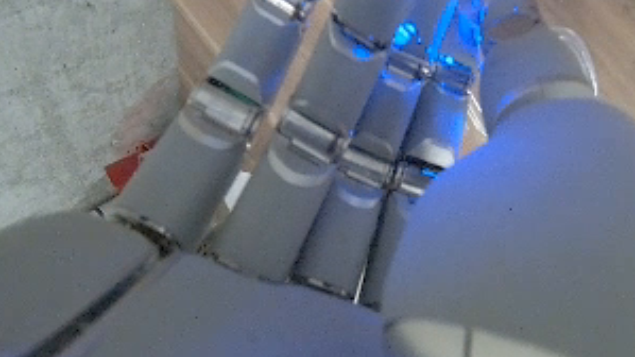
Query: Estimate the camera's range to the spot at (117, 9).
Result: 55.2 centimeters
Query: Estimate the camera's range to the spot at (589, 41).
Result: 17.3 centimeters
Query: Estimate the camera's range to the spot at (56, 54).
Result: 55.2 centimeters
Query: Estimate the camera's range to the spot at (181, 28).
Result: 60.5 centimeters
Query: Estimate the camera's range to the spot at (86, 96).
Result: 63.0 centimeters
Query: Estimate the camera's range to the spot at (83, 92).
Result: 62.2 centimeters
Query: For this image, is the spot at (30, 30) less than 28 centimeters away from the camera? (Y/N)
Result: N
